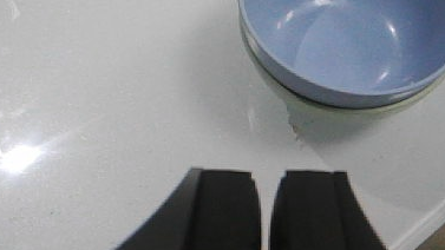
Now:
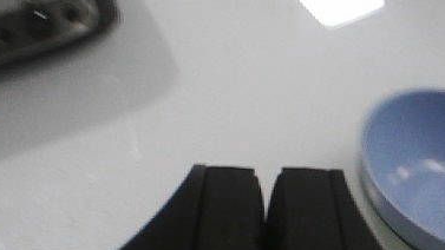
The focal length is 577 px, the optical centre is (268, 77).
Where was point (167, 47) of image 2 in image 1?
out of view
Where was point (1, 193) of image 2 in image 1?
out of view
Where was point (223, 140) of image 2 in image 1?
[99, 4]
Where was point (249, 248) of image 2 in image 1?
on the gripper
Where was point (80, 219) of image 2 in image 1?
out of view
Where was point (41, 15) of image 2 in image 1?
out of view
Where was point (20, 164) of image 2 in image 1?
out of view
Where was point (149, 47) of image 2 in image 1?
out of view
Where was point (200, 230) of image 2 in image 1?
on the gripper
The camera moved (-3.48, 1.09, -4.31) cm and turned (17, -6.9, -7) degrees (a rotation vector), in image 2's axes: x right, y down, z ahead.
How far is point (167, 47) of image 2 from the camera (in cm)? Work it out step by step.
In image 1: out of view, so can't triangulate
Depth by eye ≈ 57.2 cm
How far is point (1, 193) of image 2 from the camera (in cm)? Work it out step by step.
In image 1: out of view, so can't triangulate
Depth by eye ≈ 45.1 cm
